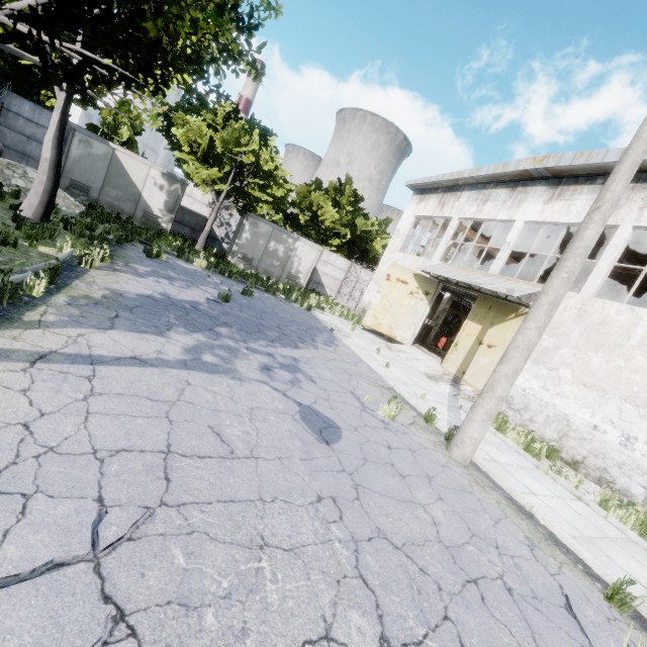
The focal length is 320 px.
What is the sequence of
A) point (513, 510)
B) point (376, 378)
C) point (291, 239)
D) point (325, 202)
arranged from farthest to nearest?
point (325, 202)
point (291, 239)
point (376, 378)
point (513, 510)

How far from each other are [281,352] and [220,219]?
17762mm

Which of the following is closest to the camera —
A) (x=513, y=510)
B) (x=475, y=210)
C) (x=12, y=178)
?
(x=513, y=510)

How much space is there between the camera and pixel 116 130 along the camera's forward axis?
25953 millimetres

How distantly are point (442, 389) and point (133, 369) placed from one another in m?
11.4

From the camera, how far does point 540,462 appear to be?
9.27m

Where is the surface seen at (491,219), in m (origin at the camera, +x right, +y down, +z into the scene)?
(8.42, -5.19, 16.19)

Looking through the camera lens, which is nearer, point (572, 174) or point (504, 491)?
point (504, 491)

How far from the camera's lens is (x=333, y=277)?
27.4 m

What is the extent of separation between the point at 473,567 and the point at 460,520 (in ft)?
2.80

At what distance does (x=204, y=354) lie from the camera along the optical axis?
6074 mm

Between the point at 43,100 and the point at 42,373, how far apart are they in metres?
26.6

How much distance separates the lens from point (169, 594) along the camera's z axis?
2180 millimetres

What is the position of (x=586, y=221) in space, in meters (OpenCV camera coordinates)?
(4.86, -1.88, 5.97)

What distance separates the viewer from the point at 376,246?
101ft

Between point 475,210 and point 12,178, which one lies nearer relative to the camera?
point 12,178

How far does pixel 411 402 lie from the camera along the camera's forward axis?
902 centimetres

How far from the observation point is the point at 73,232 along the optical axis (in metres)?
9.95

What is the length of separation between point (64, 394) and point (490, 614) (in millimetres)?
4974

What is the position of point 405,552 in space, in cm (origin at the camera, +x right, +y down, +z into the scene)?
(90, 250, 353)

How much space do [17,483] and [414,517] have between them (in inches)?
162

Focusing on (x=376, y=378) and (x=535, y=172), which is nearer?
(x=376, y=378)

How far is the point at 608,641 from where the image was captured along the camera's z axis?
356 centimetres
